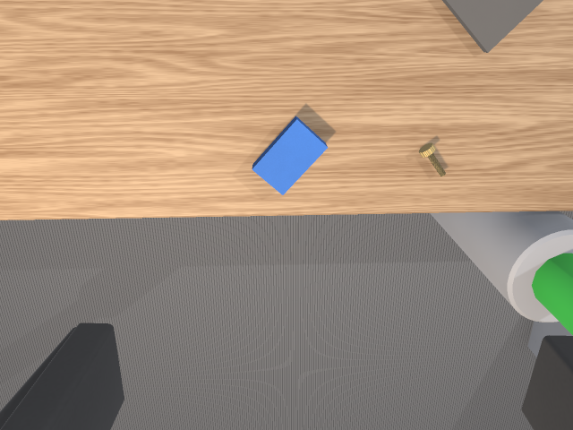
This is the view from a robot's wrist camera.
[request] Looking from the camera, how much further away is the surface at (271,288) than the block @ (289,156)?
[reply] Approximately 112.8 cm
[request] How much farther off is the surface at (201,296) than the surface at (258,194)?
[reply] Approximately 110.7 cm
[request] Estimate the distance from the camera to the bolt @ (429,153).
[reply] Approximately 32.8 cm
[request] Is the camera closer to the surface at (128,210) than to the surface at (498,304)?
[reply] Yes
[request] Length of the straight line joining the bolt @ (429,153) and the surface at (128,210)?
[reply] Approximately 24.0 cm
